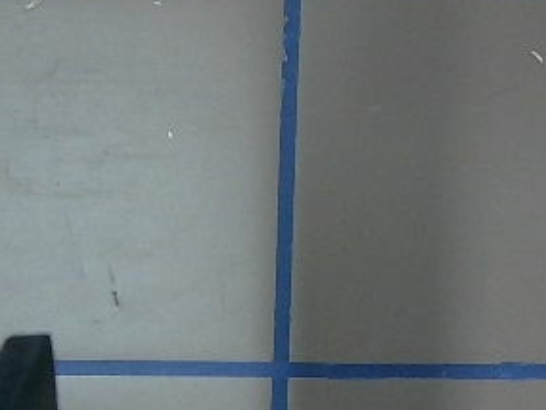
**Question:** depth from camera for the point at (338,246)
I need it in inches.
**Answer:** That's 22 inches.

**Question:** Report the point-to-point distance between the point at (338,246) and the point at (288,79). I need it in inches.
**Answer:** That's roughly 4 inches.

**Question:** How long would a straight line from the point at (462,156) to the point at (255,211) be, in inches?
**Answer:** Best guess: 5 inches.

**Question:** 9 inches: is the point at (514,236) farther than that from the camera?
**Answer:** Yes.

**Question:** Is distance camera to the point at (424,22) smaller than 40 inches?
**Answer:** Yes.

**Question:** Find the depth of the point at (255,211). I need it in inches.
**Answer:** 21 inches.

